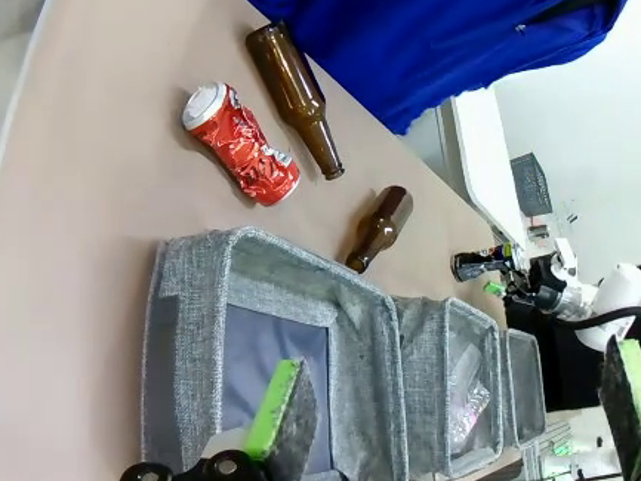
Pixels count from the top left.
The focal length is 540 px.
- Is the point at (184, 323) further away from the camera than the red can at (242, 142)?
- No
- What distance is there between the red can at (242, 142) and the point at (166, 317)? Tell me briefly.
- Close to 7.0 inches.
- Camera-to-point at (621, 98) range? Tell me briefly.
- 109.9 inches from the camera.
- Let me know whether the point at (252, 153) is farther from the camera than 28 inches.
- No
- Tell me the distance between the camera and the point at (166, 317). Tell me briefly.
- 14.6 inches, roughly.
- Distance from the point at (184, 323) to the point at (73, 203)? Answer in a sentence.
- It comes to 4.5 inches.
